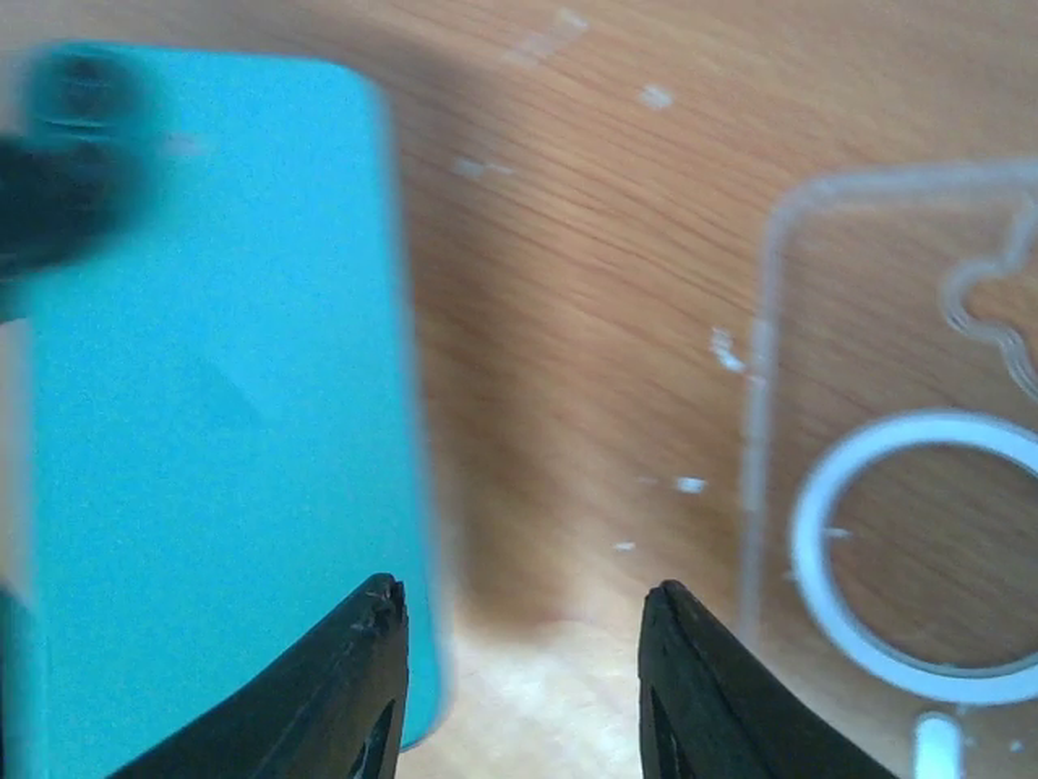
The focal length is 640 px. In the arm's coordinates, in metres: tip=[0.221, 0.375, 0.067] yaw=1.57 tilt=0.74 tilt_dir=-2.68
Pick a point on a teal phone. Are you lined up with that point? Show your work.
Teal phone: pixel (229, 471)
Spot straight below the gripper: (624, 562)
Error right in the picture ≈ -0.061 m
Error up in the picture ≈ 0.021 m
Picture right, in the arm's axes = (cos(yaw), sin(yaw)) = (cos(1.57), sin(1.57)) = (0.001, 1.000)
Picture up, in the arm's axes = (-sin(yaw), cos(yaw)) = (-1.000, 0.001)
Move = error right × picture right + error up × picture up = -0.061 × (0.001, 1.000) + 0.021 × (-1.000, 0.001) = (-0.021, -0.061) m
Goal = tip + move = (0.221, 0.375) + (-0.021, -0.061) = (0.200, 0.314) m
Distance to move = √((-0.021)² + (-0.061)²) = 0.065 m
Lined up (within 0.02 m)? 0.065 ≥ 0.02, so no
